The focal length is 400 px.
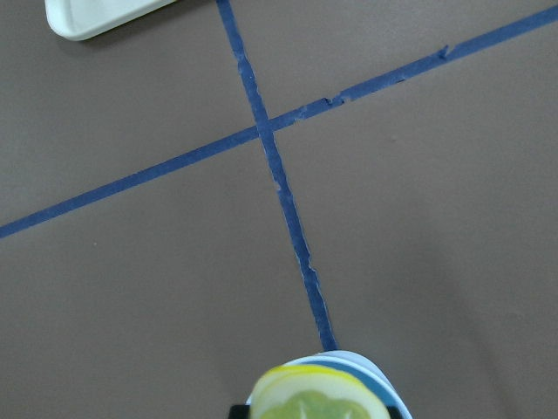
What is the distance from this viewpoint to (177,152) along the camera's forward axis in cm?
30.7

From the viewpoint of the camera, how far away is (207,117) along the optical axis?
0.30 meters

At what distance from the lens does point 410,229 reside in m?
0.26

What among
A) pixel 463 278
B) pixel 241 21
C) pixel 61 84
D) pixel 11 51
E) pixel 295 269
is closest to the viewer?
pixel 463 278

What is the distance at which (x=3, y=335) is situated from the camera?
318mm

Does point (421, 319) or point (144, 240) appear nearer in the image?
point (421, 319)

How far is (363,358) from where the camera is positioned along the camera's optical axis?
0.25 metres

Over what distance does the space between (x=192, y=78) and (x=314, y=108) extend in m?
0.10

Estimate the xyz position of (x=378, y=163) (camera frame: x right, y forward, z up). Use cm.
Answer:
(6.5, 26.7, 2.9)

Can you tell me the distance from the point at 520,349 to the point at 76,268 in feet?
1.01

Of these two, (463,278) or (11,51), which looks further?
(11,51)

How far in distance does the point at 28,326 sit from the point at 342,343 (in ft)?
0.80

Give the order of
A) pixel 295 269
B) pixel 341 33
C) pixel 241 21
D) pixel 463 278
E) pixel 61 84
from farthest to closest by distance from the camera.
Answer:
pixel 61 84, pixel 241 21, pixel 341 33, pixel 295 269, pixel 463 278

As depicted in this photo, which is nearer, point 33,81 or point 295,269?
point 295,269

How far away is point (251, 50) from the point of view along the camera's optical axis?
306mm

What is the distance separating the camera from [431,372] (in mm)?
239

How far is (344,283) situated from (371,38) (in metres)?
0.17

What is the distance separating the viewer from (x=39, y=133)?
0.34m

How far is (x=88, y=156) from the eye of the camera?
1.071ft

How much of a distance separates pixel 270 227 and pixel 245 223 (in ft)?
0.06

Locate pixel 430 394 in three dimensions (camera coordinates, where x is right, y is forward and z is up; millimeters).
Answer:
(88, 237, -109)

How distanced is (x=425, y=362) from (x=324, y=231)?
0.326ft

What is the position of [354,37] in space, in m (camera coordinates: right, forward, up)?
(0.053, 0.287, 0.121)
